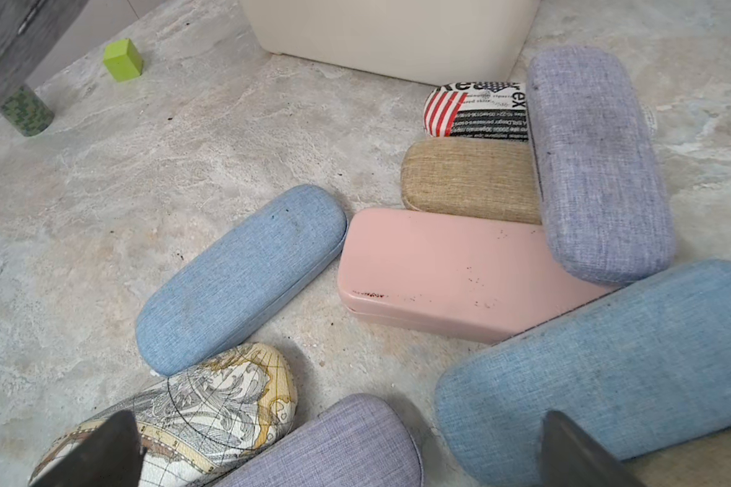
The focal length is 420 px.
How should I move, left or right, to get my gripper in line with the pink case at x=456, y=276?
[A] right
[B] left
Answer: [A] right
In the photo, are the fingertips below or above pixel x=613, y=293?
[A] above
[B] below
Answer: [B] below
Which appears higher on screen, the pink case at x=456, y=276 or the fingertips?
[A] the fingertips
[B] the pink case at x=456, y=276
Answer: [B] the pink case at x=456, y=276
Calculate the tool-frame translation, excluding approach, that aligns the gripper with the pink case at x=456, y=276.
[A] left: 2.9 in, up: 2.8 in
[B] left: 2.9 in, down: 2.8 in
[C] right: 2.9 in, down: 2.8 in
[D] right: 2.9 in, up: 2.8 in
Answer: [C] right: 2.9 in, down: 2.8 in
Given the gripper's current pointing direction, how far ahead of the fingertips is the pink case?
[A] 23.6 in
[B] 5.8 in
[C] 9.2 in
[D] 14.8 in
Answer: [B] 5.8 in
